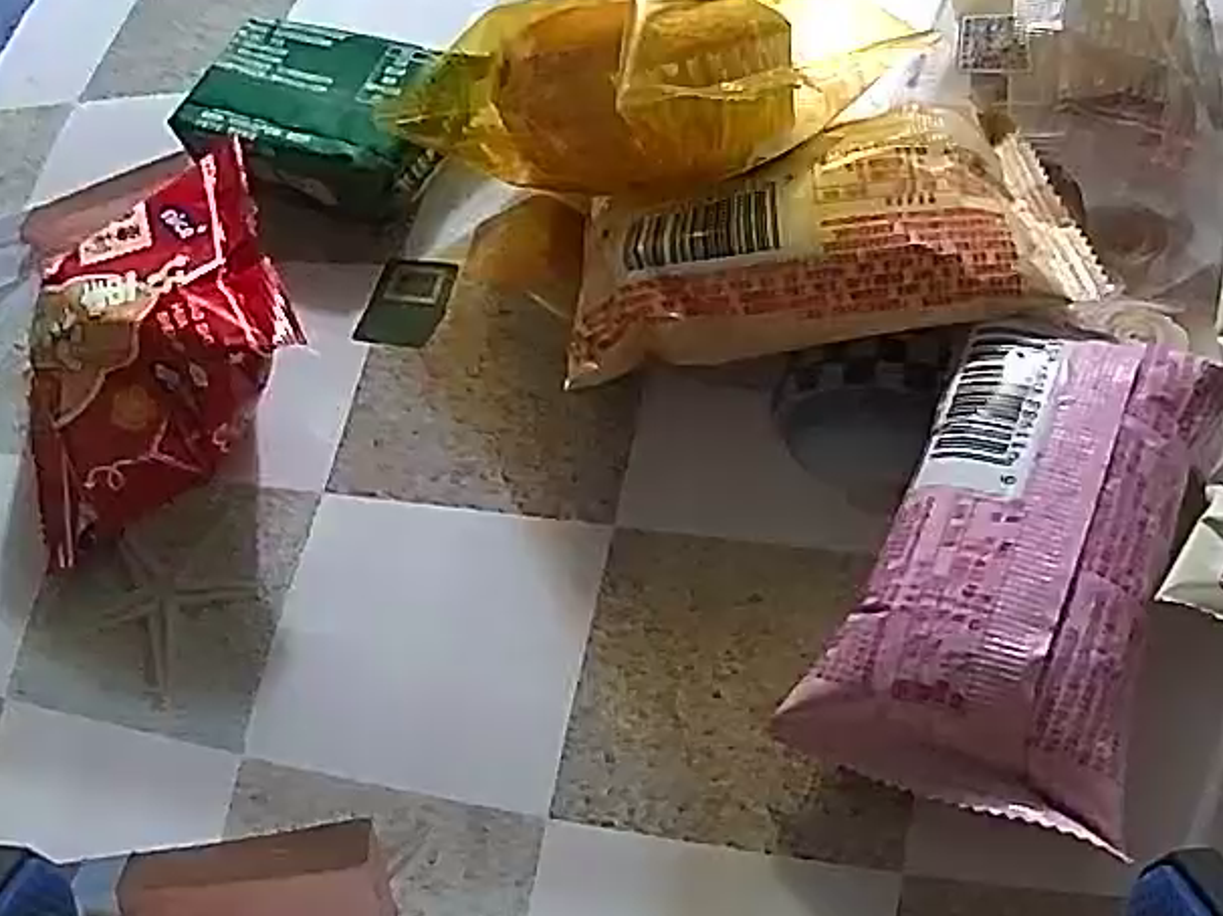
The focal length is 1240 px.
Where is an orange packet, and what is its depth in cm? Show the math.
Position in the image: (800, 257)
Edge pixels: (586, 266), (1050, 205)
Apparent size = sqrt((1050 - 586)^2 + (266 - 205)^2) = 468 px
True size ≈ 9.4 cm
Distance from the camera = focal length * true size / apparent size = 1240 * 9.4 / 468 = 24.9 cm
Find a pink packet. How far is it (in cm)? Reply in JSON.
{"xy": [1026, 590], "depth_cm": 19.4}
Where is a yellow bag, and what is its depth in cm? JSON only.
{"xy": [677, 75], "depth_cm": 23.3}
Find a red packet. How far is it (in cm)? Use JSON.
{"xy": [148, 358], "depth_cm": 26.0}
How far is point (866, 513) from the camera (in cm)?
24.7
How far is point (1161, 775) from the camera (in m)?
0.211
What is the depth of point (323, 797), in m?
0.241
